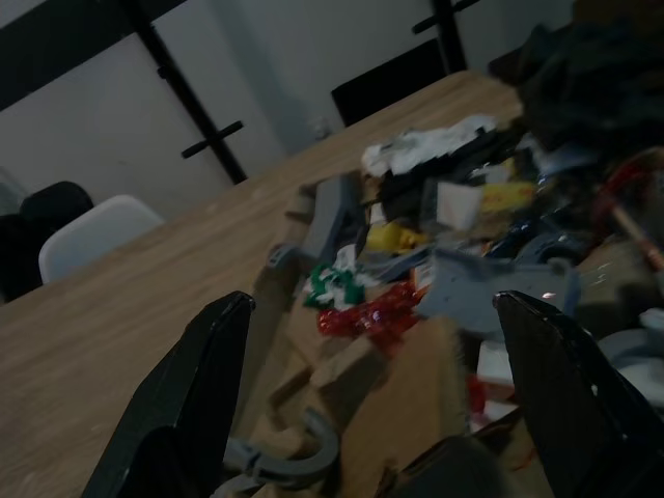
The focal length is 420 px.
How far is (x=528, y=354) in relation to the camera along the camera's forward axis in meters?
0.092

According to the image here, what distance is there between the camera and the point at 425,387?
18.2cm

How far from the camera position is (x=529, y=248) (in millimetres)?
243

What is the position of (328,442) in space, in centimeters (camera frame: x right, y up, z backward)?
(-0.4, -10.0, -21.2)

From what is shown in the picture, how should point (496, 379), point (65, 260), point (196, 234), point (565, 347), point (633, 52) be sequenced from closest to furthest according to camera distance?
point (565, 347), point (496, 379), point (633, 52), point (196, 234), point (65, 260)

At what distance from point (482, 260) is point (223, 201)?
0.470 metres

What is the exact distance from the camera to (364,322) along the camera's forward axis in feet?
0.842

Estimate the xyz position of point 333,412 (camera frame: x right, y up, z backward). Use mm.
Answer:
(-2, -88, -220)

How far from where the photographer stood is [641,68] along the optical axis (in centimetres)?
26.9

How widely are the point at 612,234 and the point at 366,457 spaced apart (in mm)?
184

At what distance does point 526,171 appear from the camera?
27.1 centimetres

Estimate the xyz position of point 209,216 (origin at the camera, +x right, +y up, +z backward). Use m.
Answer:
(-0.184, 0.043, -0.603)

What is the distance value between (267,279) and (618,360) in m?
0.225

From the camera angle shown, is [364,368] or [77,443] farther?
[77,443]

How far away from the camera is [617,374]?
73 mm

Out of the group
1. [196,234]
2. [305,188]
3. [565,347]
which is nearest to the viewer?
[565,347]

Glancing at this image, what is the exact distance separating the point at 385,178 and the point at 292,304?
0.124 m

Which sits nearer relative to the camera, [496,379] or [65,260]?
[496,379]

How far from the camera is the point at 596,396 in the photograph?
69mm

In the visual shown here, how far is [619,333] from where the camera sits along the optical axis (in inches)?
7.43

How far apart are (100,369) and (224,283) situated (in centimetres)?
14.7

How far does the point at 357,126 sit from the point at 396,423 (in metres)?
0.492

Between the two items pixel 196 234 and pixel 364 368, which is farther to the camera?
pixel 196 234
